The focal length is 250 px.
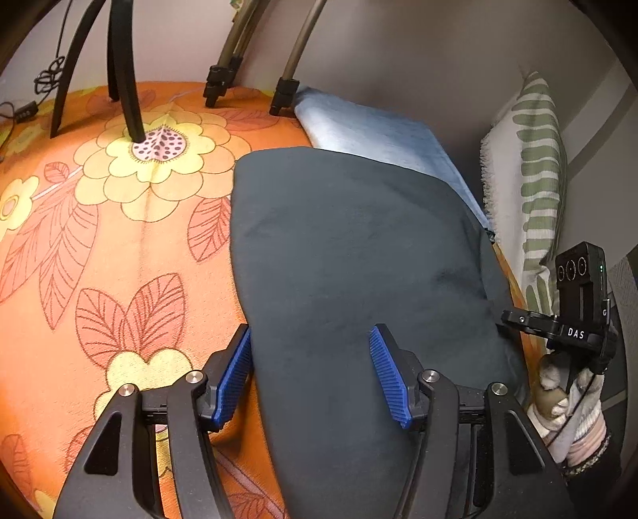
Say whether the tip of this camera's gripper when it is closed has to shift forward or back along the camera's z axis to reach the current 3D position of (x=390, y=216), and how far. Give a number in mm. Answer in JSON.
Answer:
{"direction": "forward", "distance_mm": 22}

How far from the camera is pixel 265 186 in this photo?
13.7cm

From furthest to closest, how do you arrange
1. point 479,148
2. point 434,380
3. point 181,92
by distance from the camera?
point 479,148
point 181,92
point 434,380

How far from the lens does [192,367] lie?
100 mm

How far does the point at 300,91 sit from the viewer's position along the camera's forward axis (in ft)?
0.867

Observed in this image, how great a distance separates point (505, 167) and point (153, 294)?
638 mm

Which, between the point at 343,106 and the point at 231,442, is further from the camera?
the point at 343,106

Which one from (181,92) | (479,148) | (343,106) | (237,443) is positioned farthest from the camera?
(479,148)

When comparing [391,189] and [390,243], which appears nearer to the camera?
[390,243]

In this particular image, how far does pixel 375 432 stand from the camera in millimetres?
90

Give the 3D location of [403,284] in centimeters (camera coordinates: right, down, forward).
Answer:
(5.1, 1.2, 13.4)

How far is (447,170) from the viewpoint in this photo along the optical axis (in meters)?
0.312

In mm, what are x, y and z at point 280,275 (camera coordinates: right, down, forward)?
(-16, 6, 118)

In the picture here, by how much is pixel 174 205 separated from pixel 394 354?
0.154 m

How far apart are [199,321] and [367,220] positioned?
112mm

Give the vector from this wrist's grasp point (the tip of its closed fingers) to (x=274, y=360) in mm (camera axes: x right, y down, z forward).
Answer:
(-17, 8, -30)

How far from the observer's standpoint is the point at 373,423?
9.3 centimetres

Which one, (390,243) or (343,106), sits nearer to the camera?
(390,243)

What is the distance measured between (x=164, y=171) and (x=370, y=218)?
15.4 centimetres

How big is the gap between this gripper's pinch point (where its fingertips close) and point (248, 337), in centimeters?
4.0

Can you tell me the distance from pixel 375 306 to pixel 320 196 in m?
0.070

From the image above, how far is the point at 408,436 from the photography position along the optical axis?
9.2cm

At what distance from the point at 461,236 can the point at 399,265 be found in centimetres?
8.0

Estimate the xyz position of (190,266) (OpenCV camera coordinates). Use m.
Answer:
(-0.070, 0.001, 0.126)

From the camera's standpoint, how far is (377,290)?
0.128 m

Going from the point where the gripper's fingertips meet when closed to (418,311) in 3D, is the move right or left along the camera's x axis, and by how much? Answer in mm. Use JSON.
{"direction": "right", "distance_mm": 60}

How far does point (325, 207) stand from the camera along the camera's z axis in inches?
5.49
